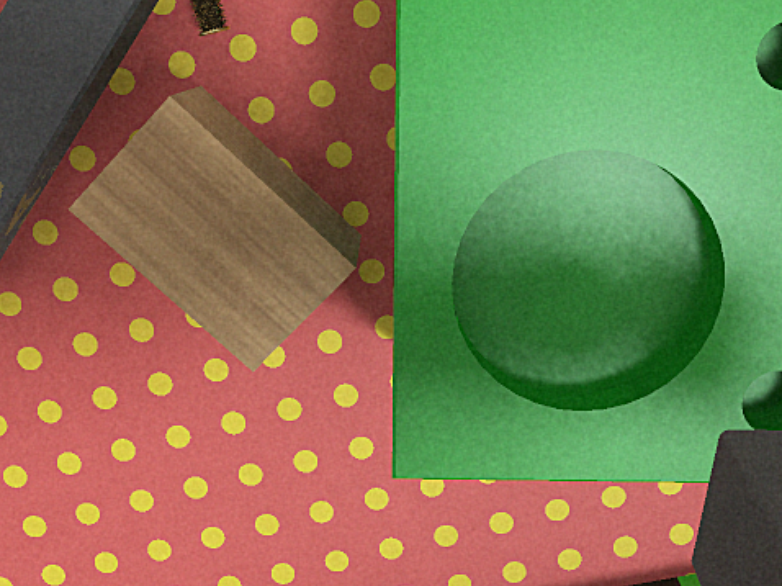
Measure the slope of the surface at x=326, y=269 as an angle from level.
Around 0 degrees.
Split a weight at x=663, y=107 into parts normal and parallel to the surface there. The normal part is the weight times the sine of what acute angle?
Around 90 degrees.
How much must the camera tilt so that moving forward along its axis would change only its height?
Around 17 degrees.
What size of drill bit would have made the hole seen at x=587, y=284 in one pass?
Around 4 cm.
